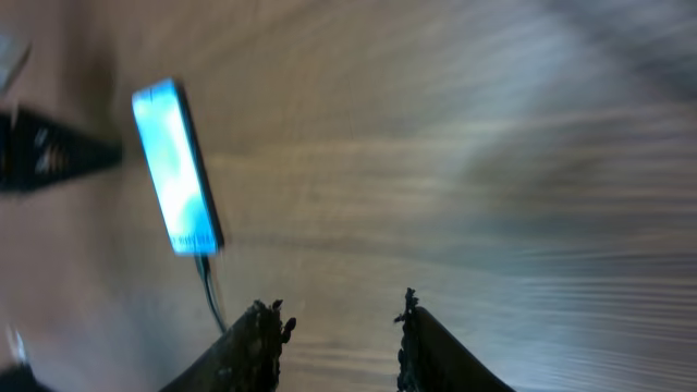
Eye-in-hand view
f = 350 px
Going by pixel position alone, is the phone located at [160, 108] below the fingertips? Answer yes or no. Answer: No.
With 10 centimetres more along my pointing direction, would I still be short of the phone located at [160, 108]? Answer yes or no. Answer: Yes.
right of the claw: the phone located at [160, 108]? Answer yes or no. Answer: No.
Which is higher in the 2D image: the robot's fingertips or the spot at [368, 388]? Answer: The robot's fingertips.
